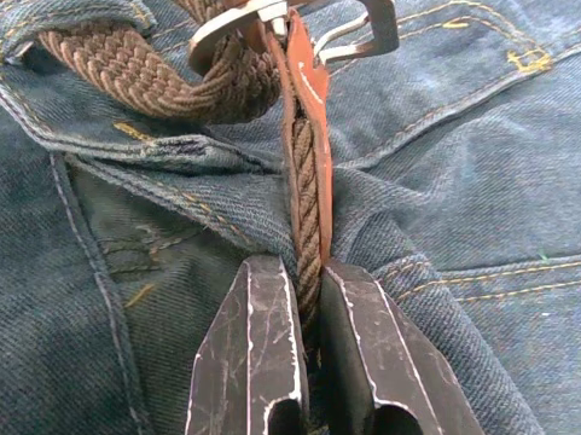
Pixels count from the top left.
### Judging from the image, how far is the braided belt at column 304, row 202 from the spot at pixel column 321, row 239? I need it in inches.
About 0.3 inches

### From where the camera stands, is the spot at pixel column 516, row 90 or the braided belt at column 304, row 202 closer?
The braided belt at column 304, row 202

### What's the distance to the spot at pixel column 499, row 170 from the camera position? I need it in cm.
About 15.5 centimeters

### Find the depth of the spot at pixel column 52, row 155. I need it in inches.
About 4.9 inches

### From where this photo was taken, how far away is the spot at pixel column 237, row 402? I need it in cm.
About 5.8 centimeters

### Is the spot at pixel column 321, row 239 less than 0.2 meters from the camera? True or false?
True

